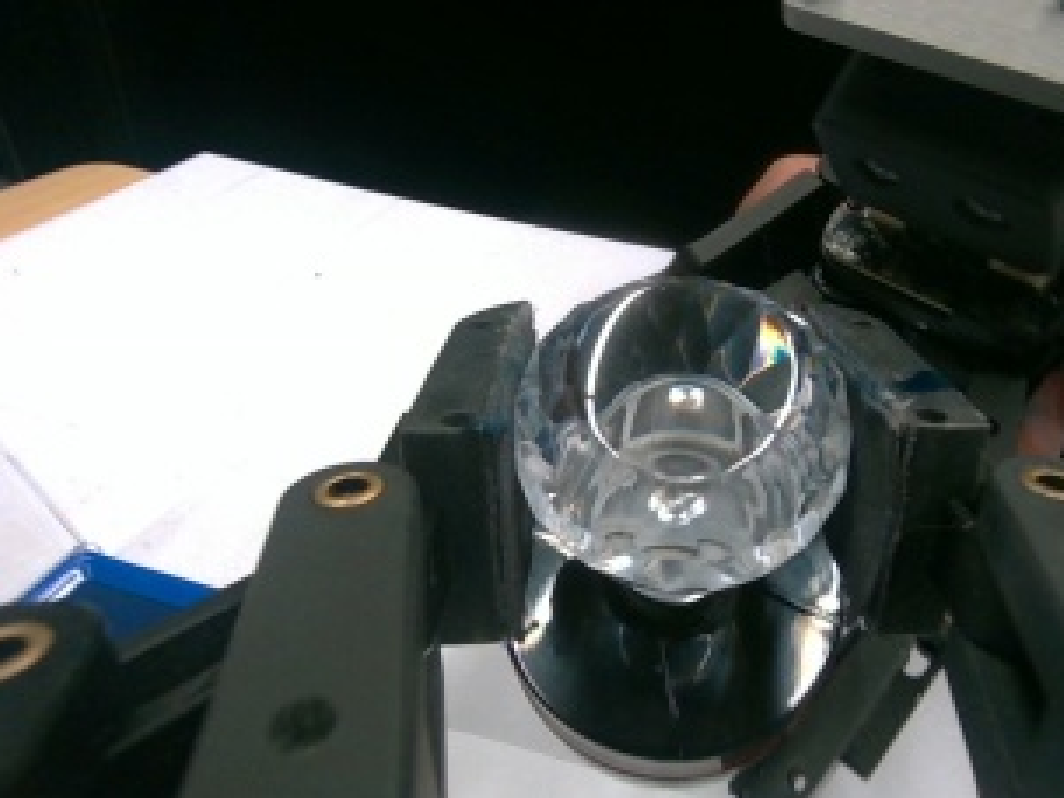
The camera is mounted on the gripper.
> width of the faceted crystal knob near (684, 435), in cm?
roughly 4.1 centimeters
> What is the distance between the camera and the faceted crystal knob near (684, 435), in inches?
roughly 3.5 inches
